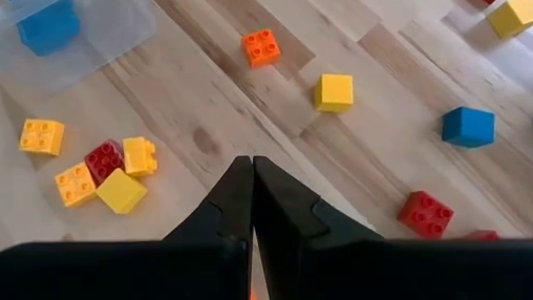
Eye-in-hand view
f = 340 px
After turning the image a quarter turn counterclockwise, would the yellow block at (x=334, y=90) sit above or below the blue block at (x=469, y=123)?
below
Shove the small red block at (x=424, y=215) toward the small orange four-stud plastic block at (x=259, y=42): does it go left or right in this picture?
left
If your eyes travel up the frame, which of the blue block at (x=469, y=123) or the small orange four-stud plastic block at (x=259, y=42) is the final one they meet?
the small orange four-stud plastic block
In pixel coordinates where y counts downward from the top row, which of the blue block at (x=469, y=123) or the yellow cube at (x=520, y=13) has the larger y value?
the blue block
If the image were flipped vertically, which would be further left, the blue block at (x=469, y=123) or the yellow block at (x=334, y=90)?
the yellow block
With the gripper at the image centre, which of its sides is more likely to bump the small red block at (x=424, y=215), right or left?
right
